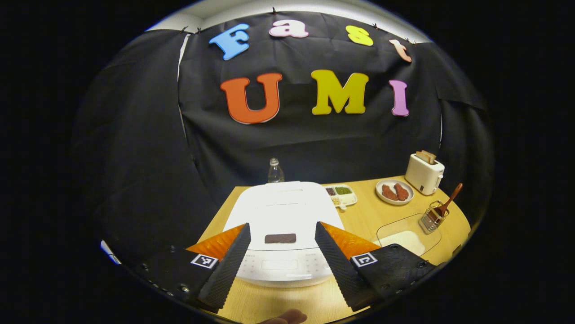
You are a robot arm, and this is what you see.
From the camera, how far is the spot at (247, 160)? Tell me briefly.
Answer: 74.9 cm or so.
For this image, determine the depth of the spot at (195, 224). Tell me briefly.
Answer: Around 66.4 cm.
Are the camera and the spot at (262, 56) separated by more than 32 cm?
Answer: Yes
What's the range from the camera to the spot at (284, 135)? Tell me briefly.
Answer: The depth is 70.0 cm.
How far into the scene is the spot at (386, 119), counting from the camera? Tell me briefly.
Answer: Somewhere near 62.3 cm.
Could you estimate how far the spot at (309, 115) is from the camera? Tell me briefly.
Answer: It's 65.7 cm away.
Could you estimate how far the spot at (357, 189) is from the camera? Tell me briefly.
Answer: Its depth is about 58.3 cm.
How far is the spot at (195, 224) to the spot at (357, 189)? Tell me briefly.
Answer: Estimated: 92.1 cm.
